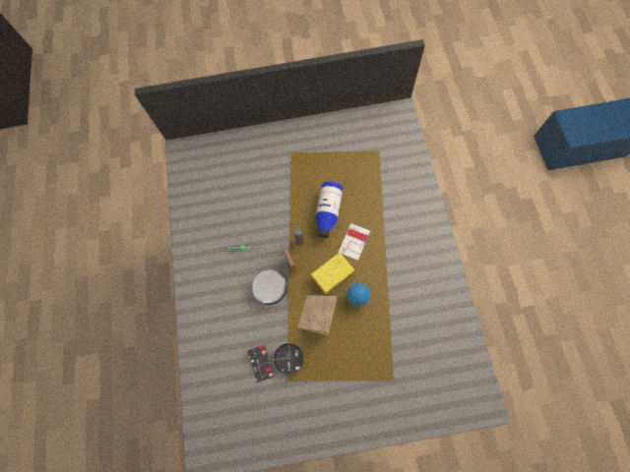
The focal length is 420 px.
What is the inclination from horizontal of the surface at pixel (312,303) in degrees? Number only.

49

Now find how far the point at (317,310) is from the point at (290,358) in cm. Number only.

13.2

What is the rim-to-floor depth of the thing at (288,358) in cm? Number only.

1.4

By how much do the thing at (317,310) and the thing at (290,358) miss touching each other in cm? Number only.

4.1

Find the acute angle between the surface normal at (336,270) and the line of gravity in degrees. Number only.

0

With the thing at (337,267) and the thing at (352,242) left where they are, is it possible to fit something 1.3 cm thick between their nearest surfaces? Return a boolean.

false

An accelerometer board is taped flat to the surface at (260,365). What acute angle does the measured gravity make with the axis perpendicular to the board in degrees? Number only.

11

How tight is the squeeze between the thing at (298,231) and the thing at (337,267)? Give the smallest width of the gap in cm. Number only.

8.3

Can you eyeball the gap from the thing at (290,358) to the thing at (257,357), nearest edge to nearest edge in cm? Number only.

1.2

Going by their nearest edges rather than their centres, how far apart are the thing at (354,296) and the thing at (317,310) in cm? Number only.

2.7

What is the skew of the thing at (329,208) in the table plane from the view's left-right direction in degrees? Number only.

80

